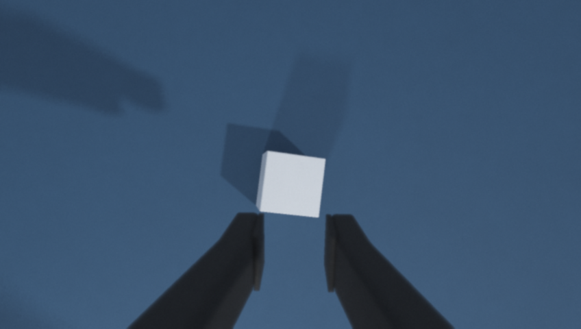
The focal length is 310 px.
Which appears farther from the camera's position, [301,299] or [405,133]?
[405,133]

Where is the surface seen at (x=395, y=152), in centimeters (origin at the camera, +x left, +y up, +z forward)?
(-8.9, 1.0, 26.7)

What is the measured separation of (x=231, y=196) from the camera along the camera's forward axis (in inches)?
9.54

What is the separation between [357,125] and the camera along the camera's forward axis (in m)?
0.262

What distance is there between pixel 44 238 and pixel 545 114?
16.86 inches

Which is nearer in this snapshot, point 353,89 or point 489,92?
point 353,89

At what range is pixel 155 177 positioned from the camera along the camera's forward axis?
23.3 centimetres

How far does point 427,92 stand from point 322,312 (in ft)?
0.673

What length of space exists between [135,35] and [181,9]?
4.0 cm

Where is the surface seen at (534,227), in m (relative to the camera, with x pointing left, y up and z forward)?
(-0.223, -0.057, 0.288)

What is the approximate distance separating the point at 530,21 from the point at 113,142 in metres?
0.379

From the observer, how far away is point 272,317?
245mm

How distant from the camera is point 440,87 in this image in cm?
27.6

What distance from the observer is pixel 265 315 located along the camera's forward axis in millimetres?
244

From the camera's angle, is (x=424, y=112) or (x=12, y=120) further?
(x=424, y=112)

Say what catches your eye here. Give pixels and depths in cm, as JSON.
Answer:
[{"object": "block", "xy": [290, 184], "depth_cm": 21.0}]

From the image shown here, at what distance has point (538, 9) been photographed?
297 mm

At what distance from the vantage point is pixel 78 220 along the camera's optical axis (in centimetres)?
22.4
